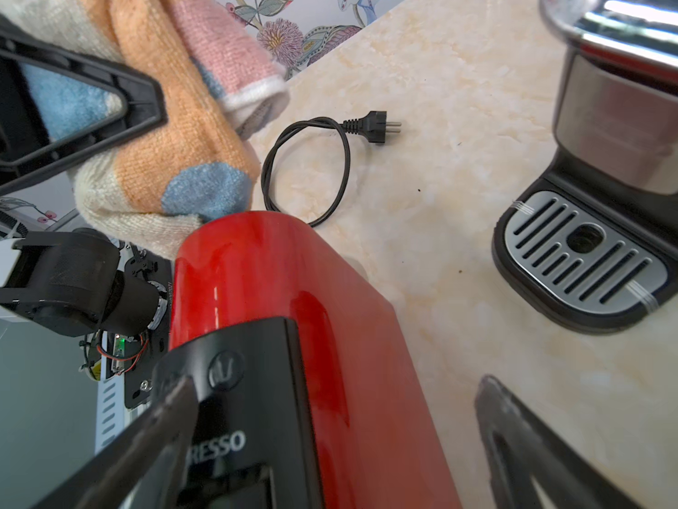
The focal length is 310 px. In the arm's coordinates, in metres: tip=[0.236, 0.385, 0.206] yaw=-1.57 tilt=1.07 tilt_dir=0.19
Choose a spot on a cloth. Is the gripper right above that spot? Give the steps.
Cloth: pixel (128, 13)
Spot straight below the gripper: (365, 407)
Error right in the picture ~ -0.047 m
Error up in the picture ~ 0.097 m
Picture right, in the arm's axes = (cos(yaw), sin(yaw)) = (cos(-1.57), sin(-1.57)) = (0.001, -1.000)
Picture up, in the arm's axes = (-sin(yaw), cos(yaw)) = (1.000, 0.001)
Move = error right * picture right + error up * picture up = -0.047 * (0.001, -1.000) + 0.097 * (1.000, 0.001) = (0.097, 0.047) m
Goal = tip + move = (0.236, 0.385) + (0.097, 0.047) = (0.333, 0.432) m
Length of the move = sqrt(0.097**2 + 0.047**2) = 0.108 m
Lined up (within 0.02 m)? 0.108 >= 0.02, so no
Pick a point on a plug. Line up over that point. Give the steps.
Plug: pixel (372, 127)
Spot straight below the gripper: (365, 407)
Error right in the picture ~ -0.011 m, ignoring height (the point only appears right of the landing spot because of the viewpoint)
Error up in the picture ~ 0.293 m
Picture right, in the arm's axes = (cos(yaw), sin(yaw)) = (cos(-1.57), sin(-1.57)) = (0.001, -1.000)
Picture up, in the arm's axes = (-sin(yaw), cos(yaw)) = (1.000, 0.001)
Move = error right * picture right + error up * picture up = -0.011 * (0.001, -1.000) + 0.293 * (1.000, 0.001) = (0.293, 0.011) m
Goal = tip + move = (0.236, 0.385) + (0.293, 0.011) = (0.529, 0.396) m
Length of the move = sqrt(0.293**2 + 0.011**2) = 0.293 m
Lined up to begin with (within 0.02 m)? 0.293 >= 0.02, so no
